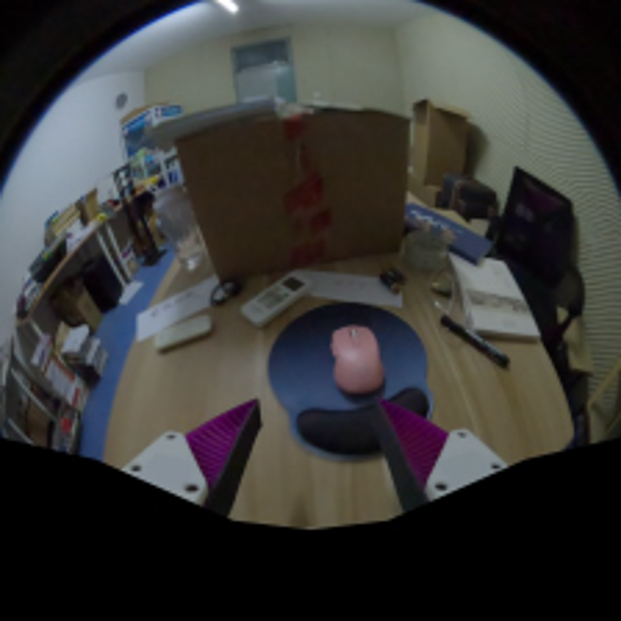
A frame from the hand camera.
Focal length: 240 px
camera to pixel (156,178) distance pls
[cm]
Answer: Roughly 216.8 cm from the viewpoint.
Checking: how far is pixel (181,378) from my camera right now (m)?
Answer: About 0.331 m from the camera.
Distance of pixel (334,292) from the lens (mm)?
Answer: I'd say 441 mm.
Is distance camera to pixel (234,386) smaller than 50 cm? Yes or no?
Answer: Yes.
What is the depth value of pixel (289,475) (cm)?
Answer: Maybe 22.8 cm.
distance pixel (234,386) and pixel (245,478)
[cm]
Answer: About 13.3 cm, straight-line.
